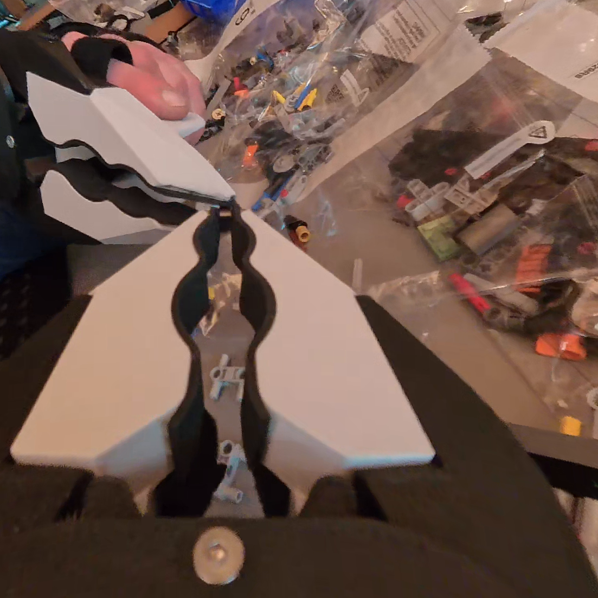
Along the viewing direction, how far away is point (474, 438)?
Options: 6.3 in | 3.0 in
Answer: 3.0 in
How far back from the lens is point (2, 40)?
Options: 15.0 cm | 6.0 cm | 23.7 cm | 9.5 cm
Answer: 15.0 cm
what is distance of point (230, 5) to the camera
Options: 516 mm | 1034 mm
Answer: 516 mm
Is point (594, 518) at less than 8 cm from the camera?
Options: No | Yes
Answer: No
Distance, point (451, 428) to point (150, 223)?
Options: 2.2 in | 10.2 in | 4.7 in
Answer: 4.7 in
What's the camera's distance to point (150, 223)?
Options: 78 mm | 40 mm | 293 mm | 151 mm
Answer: 151 mm
